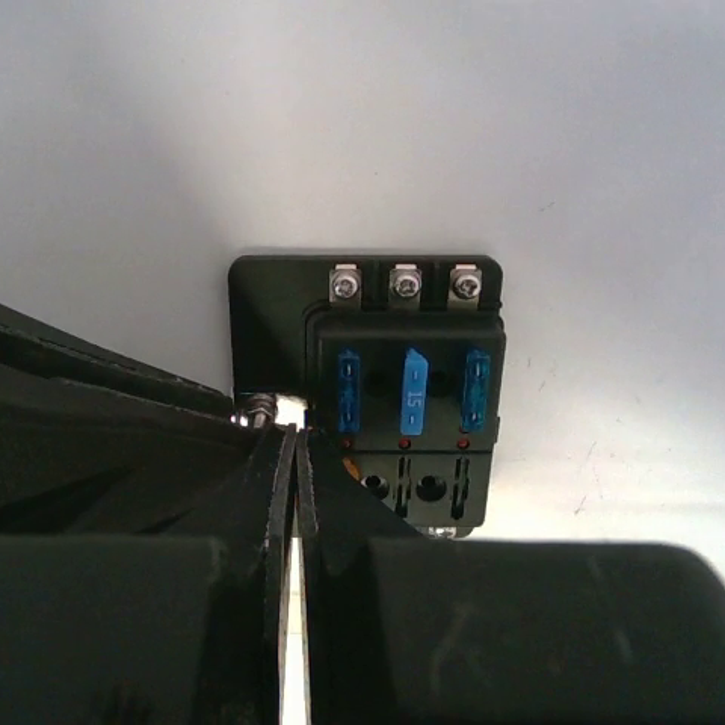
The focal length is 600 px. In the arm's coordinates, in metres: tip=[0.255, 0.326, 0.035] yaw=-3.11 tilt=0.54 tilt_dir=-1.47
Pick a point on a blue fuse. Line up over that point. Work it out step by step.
Blue fuse: at (417, 366)
Where the gripper would land: (290, 400)
Offset right in the picture ≈ 0.033 m
Offset up in the picture ≈ 0.019 m
Picture right, in the arm's axes = (cos(yaw), sin(yaw)) = (cos(-3.11), sin(-3.11)) = (-1.000, -0.032)
Picture up, in the arm's axes = (-sin(yaw), cos(yaw)) = (0.032, -1.000)
Move = offset right * picture right + offset up * picture up = 0.033 * (-1.000, -0.032) + 0.019 * (0.032, -1.000) = (-0.032, -0.020) m
Target = tip + move = (0.255, 0.326) + (-0.032, -0.020) = (0.223, 0.306) m
Distance to move = sqrt((-0.032)^2 + (-0.020)^2) = 0.038 m
Lined up before moving (within 0.02 m)? 0.038 >= 0.02, so no
